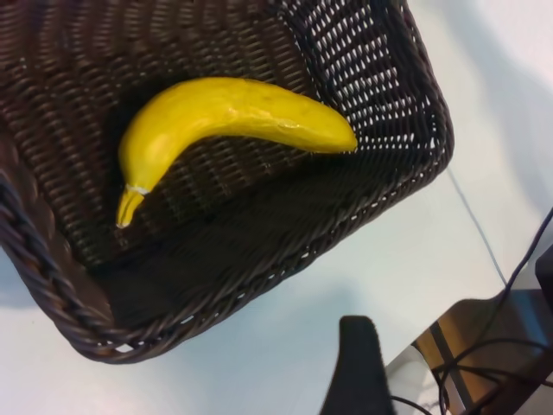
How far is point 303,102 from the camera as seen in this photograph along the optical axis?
1.073ft

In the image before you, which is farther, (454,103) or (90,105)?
(454,103)

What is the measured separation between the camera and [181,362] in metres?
0.314

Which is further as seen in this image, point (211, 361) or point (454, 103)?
point (454, 103)

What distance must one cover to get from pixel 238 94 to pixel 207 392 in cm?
20.9

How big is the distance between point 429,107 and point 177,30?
191mm

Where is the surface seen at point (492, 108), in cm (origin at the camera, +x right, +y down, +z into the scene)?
(23.3, -10.0, 50.2)

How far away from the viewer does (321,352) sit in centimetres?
36.7

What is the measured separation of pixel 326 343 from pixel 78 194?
220 mm

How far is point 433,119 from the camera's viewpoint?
326 mm

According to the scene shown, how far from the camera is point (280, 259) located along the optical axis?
0.255 meters

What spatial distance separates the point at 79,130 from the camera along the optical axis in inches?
11.72

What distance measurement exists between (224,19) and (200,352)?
24.9cm

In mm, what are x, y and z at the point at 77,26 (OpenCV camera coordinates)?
(-128, -108, 284)

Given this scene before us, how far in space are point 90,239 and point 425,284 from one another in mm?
298

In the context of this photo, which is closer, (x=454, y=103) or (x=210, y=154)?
(x=210, y=154)

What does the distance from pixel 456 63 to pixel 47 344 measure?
448mm

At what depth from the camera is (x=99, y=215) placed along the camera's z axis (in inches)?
11.69

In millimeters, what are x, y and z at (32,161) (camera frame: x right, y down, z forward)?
(-156, -23, 283)

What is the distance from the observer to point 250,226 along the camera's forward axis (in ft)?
0.992

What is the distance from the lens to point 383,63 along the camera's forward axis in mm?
340
